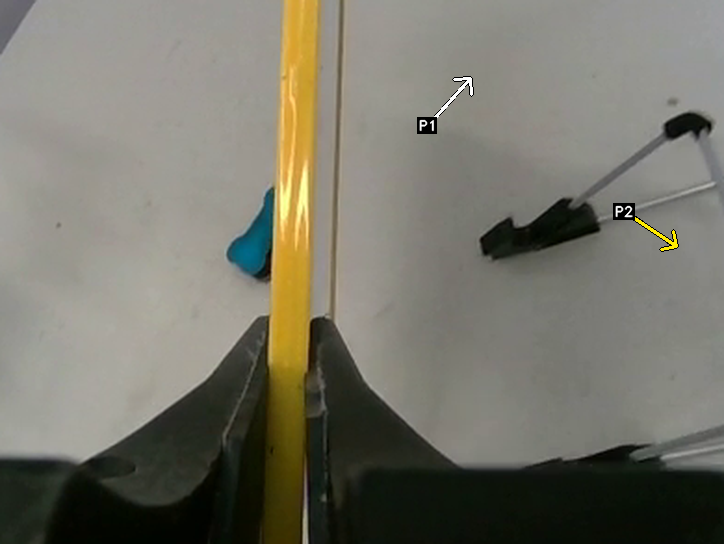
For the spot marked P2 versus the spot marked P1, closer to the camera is the spot marked P2.
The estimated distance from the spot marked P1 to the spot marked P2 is 19.6 cm.
